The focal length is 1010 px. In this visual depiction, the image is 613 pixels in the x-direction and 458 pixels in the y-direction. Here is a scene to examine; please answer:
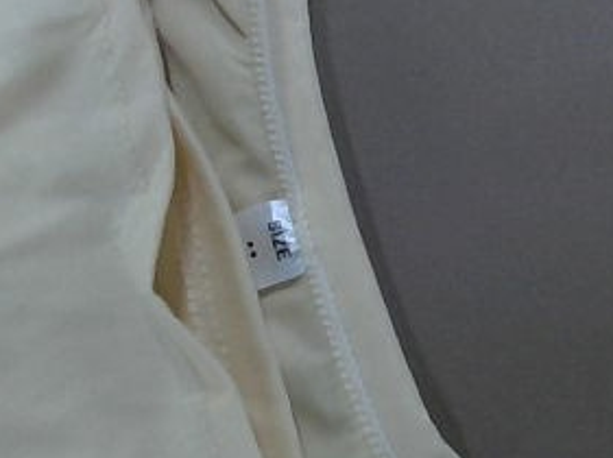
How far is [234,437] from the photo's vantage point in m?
0.237

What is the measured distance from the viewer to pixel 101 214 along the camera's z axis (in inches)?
10.45

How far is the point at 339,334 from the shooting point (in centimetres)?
24.3

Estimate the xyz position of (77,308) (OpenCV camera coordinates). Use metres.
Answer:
(-0.058, 0.020, 0.266)

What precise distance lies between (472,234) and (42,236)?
112mm

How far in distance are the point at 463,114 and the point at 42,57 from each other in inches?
4.42

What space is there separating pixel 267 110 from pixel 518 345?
0.088m

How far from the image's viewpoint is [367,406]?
0.238m

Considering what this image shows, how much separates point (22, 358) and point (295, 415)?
0.244 ft

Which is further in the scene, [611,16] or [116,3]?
[116,3]

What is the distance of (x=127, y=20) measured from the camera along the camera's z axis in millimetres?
263

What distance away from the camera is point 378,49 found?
256 mm

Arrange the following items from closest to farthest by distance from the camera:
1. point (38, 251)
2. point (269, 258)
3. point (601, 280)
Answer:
1. point (601, 280)
2. point (269, 258)
3. point (38, 251)

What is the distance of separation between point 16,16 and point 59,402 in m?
0.103

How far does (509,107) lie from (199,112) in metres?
0.081

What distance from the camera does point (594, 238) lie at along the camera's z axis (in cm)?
22.9

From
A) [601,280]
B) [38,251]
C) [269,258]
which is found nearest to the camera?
[601,280]

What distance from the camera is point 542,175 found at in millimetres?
235

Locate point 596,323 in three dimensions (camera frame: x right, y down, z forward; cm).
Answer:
(6.6, 2.2, 22.5)

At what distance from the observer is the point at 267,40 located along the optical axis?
265mm

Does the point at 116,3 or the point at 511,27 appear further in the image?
the point at 116,3

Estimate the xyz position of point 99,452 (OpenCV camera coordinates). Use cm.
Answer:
(-5.0, 5.5, 25.6)

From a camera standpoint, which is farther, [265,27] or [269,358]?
[265,27]
